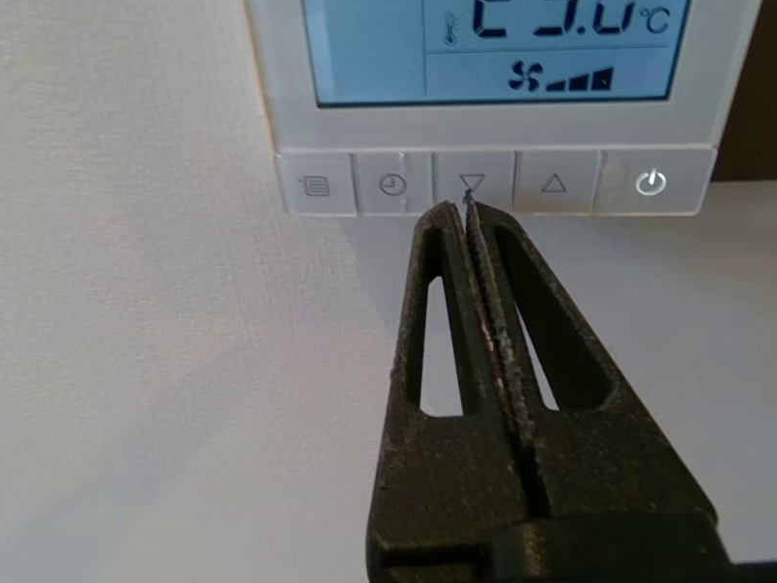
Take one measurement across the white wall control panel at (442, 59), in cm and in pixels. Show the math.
Physical size ≈ 8.5 cm
Edges: (257, 59), (743, 59)
Size in pixels = 743 - 257 = 486 px
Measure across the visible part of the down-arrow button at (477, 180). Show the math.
Physical size ≈ 1.6 cm
Edges: (434, 180), (513, 180)
Size in pixels = 513 - 434 = 79 px
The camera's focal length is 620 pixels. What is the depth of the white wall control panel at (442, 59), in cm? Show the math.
Distance from the camera = focal length * physical size / size in pixels = 620 * 8.5 / 486 = 10.8 cm
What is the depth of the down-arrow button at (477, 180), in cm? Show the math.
Distance from the camera = focal length * physical size / size in pixels = 620 * 1.6 / 79 = 12.6 cm
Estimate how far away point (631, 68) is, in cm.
10.9
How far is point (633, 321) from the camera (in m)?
0.165
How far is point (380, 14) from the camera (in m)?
0.108
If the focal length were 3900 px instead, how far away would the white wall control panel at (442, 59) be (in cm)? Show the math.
Distance from the camera = focal length * physical size / size in pixels = 3900 * 8.5 / 486 = 68.2 cm
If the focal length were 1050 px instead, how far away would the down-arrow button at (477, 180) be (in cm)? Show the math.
Distance from the camera = focal length * physical size / size in pixels = 1050 * 1.6 / 79 = 21.3 cm
